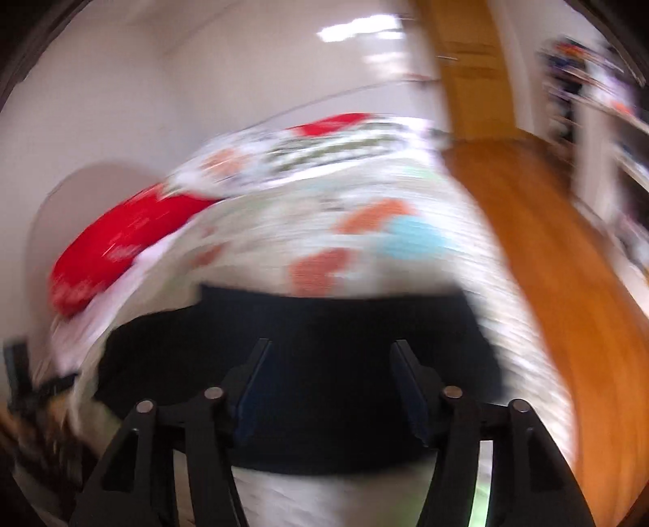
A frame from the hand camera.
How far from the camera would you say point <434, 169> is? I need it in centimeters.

~51.4 centimeters

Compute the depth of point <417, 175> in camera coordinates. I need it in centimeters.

~45.6 centimeters

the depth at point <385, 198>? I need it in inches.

~15.8 inches

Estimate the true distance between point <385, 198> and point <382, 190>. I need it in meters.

~0.038 meters

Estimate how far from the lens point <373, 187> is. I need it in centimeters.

~45.3 centimeters

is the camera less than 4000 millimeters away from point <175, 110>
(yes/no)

Yes

